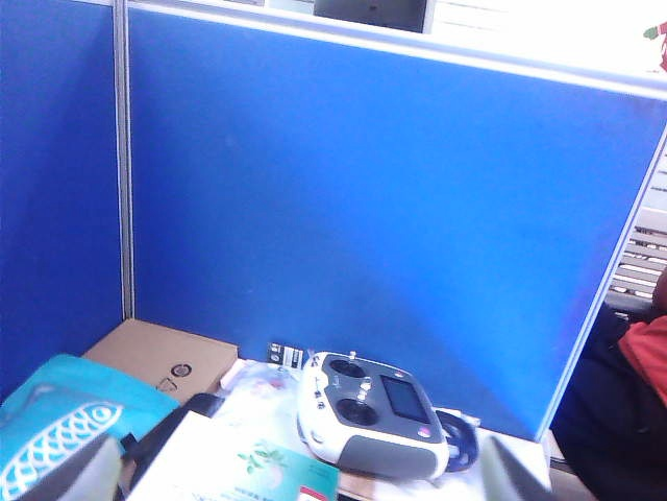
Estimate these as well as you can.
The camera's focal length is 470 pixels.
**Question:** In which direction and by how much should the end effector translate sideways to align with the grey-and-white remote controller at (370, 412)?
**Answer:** Right: 3.6 cm.

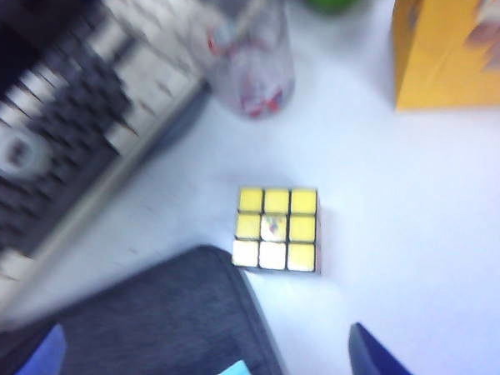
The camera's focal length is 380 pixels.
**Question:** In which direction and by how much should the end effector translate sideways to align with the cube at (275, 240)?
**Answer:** Right: 3.2 cm.

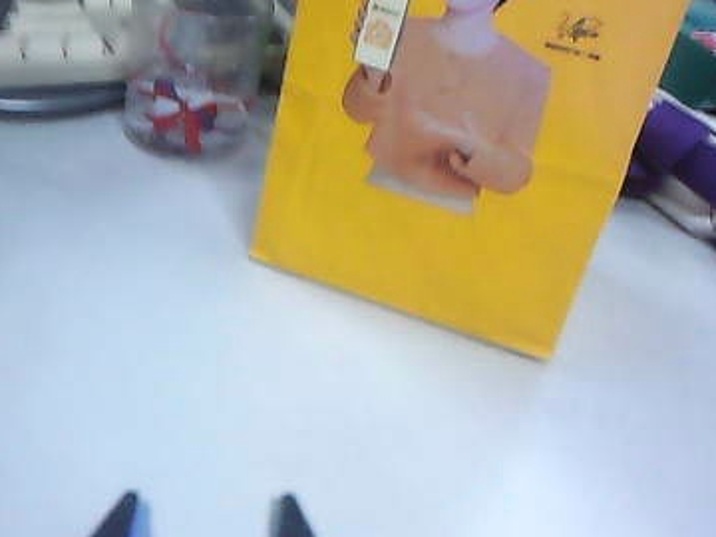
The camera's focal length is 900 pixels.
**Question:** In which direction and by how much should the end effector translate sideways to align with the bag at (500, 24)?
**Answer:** Right: 8.8 cm.

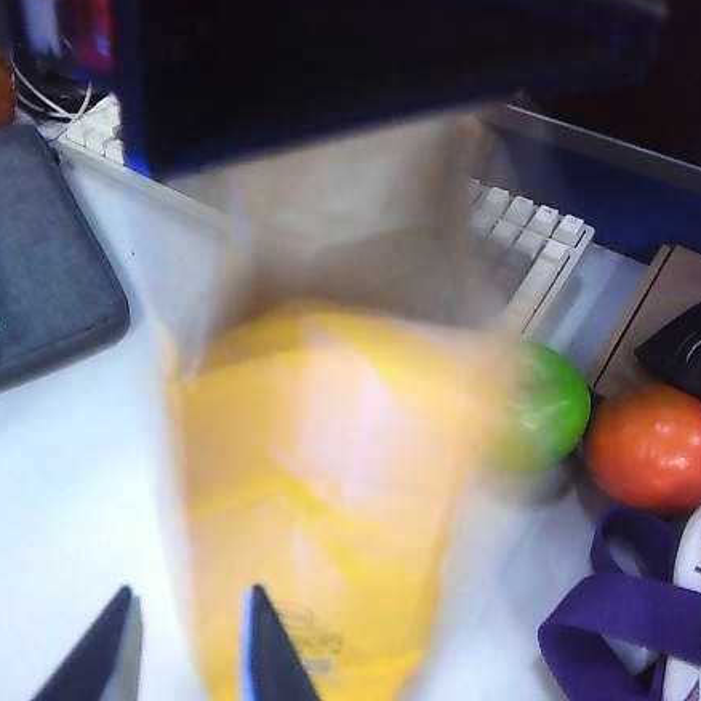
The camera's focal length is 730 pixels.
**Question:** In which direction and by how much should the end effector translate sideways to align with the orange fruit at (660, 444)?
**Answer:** Right: 22.3 cm.

